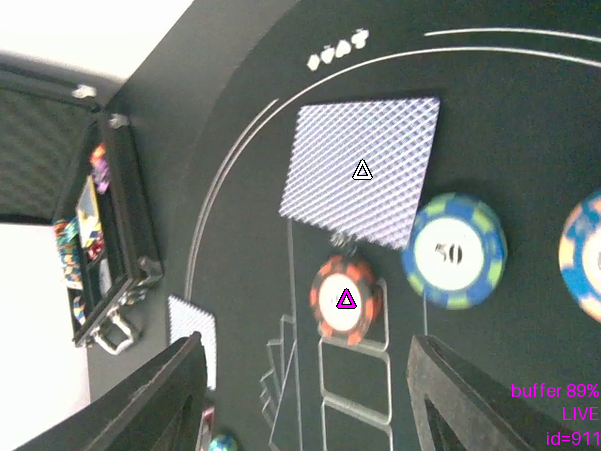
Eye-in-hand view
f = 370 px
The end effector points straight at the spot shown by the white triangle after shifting 27 mm to the right and 19 mm up.
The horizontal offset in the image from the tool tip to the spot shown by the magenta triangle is 20 mm to the right.
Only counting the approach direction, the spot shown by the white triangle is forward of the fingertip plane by 100 mm.
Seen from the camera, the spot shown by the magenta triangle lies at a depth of 180 mm.
